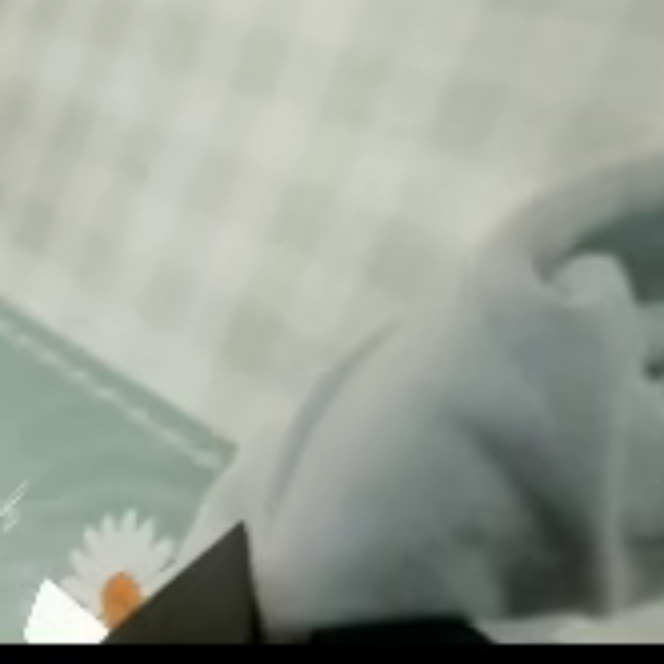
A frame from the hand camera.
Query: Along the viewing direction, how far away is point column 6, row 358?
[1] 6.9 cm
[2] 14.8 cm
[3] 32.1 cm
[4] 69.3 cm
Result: 4
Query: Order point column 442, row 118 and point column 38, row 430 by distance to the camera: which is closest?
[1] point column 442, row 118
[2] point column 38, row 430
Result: 1
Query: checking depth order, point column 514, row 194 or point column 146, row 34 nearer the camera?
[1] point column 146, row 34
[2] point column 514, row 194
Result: 2
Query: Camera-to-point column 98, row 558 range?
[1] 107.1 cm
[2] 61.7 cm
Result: 2
